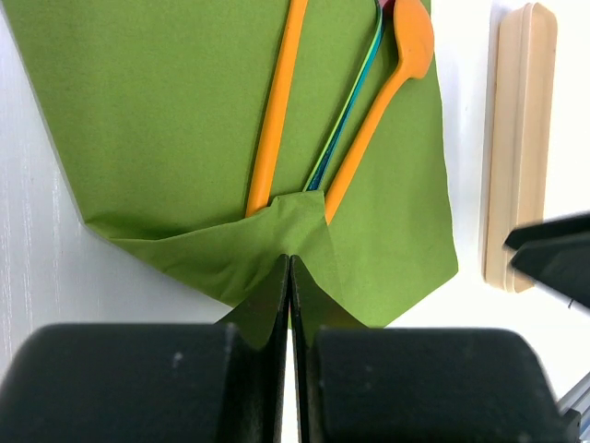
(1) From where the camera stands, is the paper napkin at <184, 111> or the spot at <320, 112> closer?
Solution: The paper napkin at <184, 111>
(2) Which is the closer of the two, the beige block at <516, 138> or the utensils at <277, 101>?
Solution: The utensils
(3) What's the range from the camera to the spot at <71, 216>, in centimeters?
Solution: 11.2 cm
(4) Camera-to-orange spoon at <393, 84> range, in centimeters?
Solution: 18.1 cm
